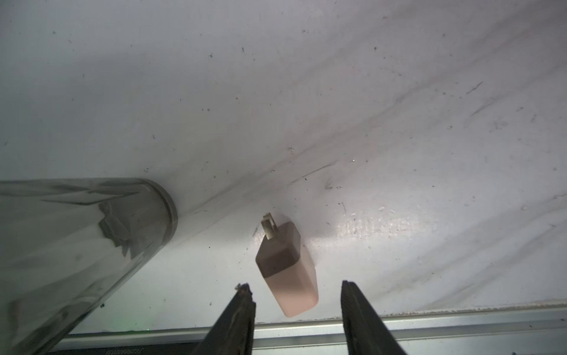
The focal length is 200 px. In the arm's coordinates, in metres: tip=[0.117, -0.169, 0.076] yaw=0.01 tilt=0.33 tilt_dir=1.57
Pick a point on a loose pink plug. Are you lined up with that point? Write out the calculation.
Loose pink plug: at (288, 271)
Going straight down, the gripper lands at: (291, 257)
Offset right in the picture ≈ -0.002 m
Offset up in the picture ≈ -0.008 m
Picture right, in the arm's axes = (cos(yaw), sin(yaw)) = (cos(0.01), sin(0.01)) = (1.000, 0.010)
Picture up, in the arm's axes = (-sin(yaw), cos(yaw)) = (-0.010, 1.000)
Move = offset right · picture right + offset up · picture up = -0.002 · (1.000, 0.010) + (-0.008) · (-0.010, 1.000) = (-0.002, -0.008) m
Target = tip + move = (0.117, -0.169) + (-0.002, -0.008) = (0.115, -0.177) m
Length of the move = √((-0.002)² + (-0.008)²) = 0.008 m
Lined up (within 0.02 m)? 0.008 < 0.02, so yes
